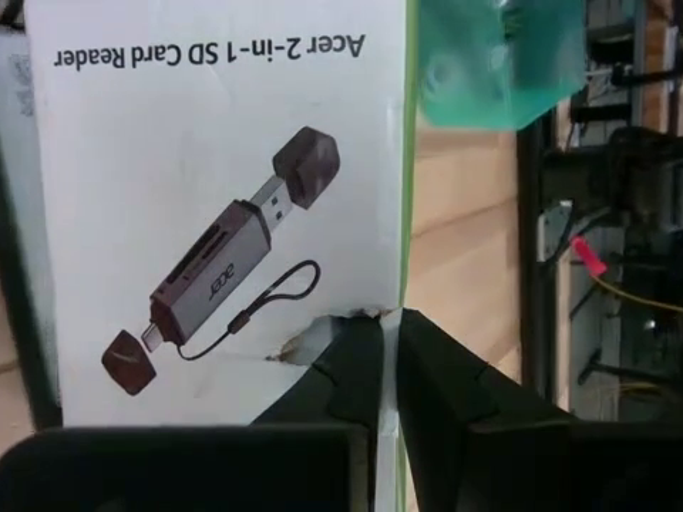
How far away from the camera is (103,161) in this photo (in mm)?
107

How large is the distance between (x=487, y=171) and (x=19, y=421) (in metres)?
0.39

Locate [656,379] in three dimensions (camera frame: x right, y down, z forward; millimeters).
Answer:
(2774, 1082, 3986)

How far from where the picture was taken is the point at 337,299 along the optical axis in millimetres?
101

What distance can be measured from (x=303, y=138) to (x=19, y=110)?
0.302ft

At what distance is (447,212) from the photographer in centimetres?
37.4

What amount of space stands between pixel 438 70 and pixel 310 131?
0.820 ft

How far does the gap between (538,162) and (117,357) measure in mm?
457

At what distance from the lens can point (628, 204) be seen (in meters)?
0.42

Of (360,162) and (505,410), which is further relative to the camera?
(360,162)

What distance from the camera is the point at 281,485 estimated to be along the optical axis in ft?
0.11

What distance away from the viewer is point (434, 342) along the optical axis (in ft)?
0.28

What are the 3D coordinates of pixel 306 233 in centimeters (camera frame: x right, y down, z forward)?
(-0.7, -0.5, 10.1)

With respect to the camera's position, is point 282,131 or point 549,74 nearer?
point 282,131

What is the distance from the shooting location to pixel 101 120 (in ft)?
0.35

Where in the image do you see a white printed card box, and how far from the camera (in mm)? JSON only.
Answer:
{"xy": [212, 187], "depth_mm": 103}

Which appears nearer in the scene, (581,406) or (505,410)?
(505,410)

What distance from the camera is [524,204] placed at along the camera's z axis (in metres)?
0.48
